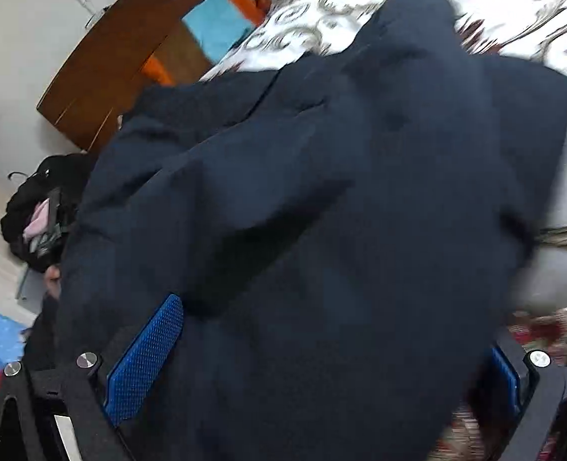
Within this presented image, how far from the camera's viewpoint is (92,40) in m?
0.882

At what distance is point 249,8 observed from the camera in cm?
91.7

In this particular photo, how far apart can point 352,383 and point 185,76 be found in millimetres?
1088

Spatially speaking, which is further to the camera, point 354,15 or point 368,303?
point 354,15

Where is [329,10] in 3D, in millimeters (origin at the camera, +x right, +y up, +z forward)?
(53, 275, 314)

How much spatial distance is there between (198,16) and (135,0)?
1.008ft

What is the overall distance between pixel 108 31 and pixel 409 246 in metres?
1.347

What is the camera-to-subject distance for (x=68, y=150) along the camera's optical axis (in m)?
1.070

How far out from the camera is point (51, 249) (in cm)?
35.3

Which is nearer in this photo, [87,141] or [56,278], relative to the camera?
[56,278]

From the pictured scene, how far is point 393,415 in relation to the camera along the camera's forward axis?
0.071m

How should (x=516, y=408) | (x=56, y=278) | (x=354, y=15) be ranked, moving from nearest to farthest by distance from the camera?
1. (x=516, y=408)
2. (x=354, y=15)
3. (x=56, y=278)

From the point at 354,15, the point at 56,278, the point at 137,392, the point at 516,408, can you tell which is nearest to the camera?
the point at 516,408

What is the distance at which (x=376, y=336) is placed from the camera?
0.083 m

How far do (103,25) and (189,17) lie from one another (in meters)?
0.370

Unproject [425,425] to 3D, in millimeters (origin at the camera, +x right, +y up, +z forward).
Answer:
(39, -57, 69)

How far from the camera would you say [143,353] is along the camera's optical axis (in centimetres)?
8.2

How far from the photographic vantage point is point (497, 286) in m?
0.076

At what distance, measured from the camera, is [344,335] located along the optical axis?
0.087m

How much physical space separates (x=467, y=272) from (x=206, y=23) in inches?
47.11

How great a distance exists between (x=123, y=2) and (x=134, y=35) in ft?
0.546

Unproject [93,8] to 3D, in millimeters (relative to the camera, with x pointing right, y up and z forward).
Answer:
(-847, 902, 872)

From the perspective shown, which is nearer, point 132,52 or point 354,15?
point 354,15
